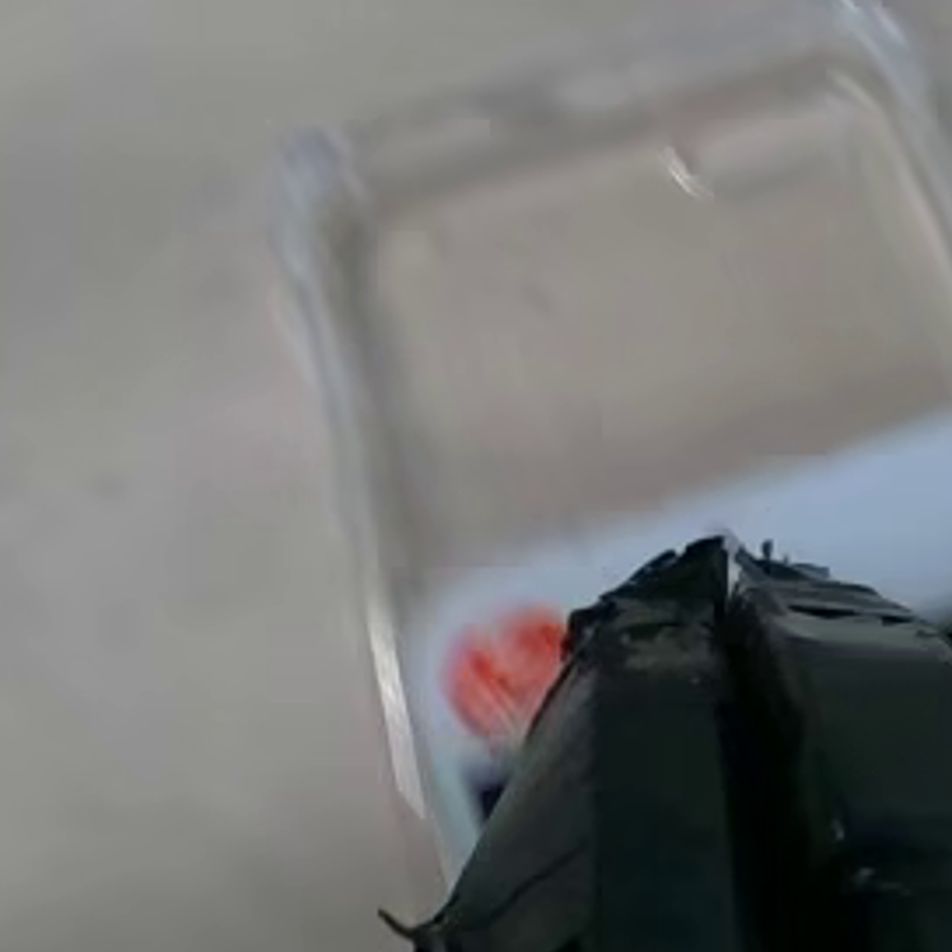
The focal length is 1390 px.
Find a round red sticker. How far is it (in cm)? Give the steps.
Location: (505, 666)
Opposite edges: (466, 724), (536, 607)
Apparent size = sqrt((536 - 466)^2 + (724 - 607)^2) = 136 px
True size: about 1.1 cm
Distance = focal length * true size / apparent size = 1390 * 1.1 / 136 = 11.2 cm
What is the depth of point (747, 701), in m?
0.08
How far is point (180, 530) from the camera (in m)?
0.12
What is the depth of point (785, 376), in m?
0.12
